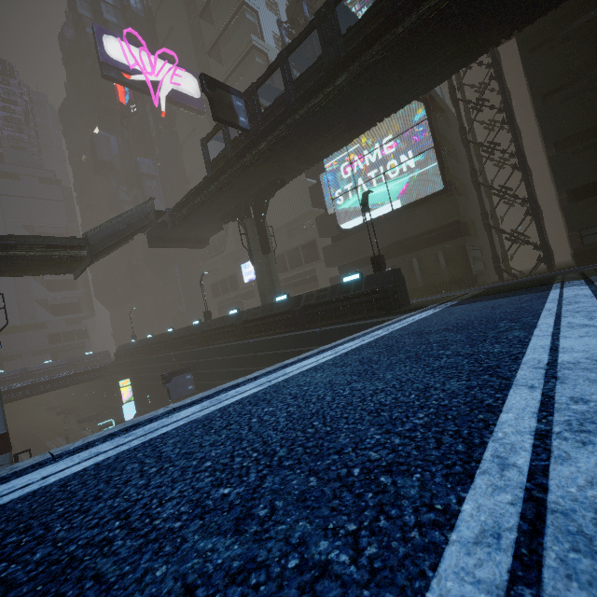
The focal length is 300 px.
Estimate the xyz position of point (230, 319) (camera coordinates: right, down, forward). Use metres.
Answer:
(-5.18, 1.61, 22.88)

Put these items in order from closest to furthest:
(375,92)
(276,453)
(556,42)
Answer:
(276,453), (375,92), (556,42)

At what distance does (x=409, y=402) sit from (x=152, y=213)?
90.5 feet

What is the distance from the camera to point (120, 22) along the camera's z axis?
192 feet

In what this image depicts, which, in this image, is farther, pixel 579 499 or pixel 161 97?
pixel 161 97

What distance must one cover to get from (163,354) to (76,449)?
29146 mm

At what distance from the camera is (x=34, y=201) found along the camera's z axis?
7262cm

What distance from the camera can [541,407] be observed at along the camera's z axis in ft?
5.93

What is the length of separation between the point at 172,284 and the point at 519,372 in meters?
62.7

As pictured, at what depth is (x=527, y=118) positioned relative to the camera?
5159 centimetres

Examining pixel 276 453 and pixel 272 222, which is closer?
pixel 276 453

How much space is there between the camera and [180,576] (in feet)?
3.70

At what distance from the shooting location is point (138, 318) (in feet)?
238

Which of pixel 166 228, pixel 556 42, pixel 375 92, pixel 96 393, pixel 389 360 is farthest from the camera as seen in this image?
pixel 96 393

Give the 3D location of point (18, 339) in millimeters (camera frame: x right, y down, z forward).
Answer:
(-61919, 8963, 65938)

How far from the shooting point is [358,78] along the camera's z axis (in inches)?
559

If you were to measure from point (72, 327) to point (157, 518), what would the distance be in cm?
9044

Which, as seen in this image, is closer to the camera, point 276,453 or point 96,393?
point 276,453

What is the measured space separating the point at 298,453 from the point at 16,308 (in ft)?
296

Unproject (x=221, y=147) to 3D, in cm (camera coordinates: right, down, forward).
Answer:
(-1142, -2235, 4428)

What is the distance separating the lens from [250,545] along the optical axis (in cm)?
121

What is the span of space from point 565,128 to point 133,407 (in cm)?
4568

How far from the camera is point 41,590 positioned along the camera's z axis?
1.22 meters
